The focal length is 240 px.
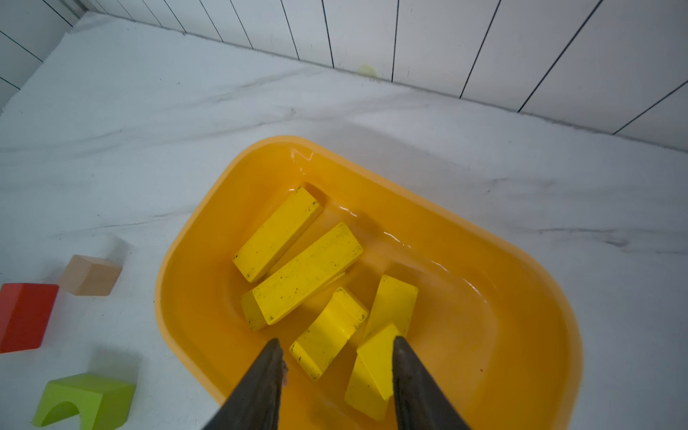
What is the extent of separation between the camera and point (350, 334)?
184mm

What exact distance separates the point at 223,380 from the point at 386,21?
11.98 inches

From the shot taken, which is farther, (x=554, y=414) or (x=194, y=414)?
(x=194, y=414)

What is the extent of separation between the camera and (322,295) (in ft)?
0.696

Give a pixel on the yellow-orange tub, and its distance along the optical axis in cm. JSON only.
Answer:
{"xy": [521, 316], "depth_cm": 15.5}

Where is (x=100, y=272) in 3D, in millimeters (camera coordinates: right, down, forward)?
(-234, 55, 241)

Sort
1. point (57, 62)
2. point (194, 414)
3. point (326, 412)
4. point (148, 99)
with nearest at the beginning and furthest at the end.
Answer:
1. point (326, 412)
2. point (194, 414)
3. point (148, 99)
4. point (57, 62)

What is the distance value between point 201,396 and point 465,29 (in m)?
0.370

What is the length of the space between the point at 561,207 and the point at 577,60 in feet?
0.354

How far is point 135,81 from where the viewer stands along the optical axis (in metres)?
0.347

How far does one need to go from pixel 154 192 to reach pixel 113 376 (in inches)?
6.86

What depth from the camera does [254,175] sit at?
0.684 ft

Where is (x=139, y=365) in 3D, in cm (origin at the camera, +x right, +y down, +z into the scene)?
(-18.2, 13.2, 22.4)

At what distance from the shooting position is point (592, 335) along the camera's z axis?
17.5 cm

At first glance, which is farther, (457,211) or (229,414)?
(457,211)

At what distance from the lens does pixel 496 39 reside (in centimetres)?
20.0

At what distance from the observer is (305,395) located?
0.608 feet

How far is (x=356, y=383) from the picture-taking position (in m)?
0.175
